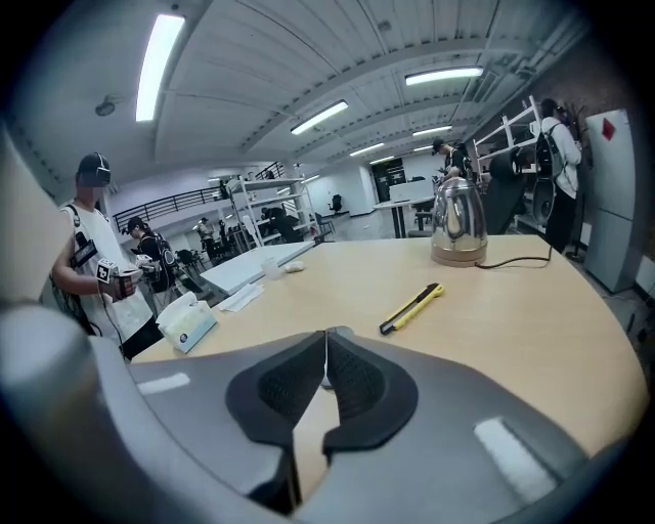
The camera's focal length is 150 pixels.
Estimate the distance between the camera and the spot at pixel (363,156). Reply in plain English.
The spot at pixel (363,156) has a depth from the camera of 474.6 cm.
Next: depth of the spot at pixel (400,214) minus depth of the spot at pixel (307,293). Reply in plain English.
How much farther the spot at pixel (400,214) is than the spot at pixel (307,293) from the camera: 188.4 cm.
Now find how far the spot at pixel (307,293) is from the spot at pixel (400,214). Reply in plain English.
The distance of the spot at pixel (400,214) from the spot at pixel (307,293) is about 237.7 cm.
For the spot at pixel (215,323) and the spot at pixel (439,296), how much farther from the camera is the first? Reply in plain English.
How much farther the spot at pixel (215,323) is than the spot at pixel (439,296) from the camera: 10.4 cm.
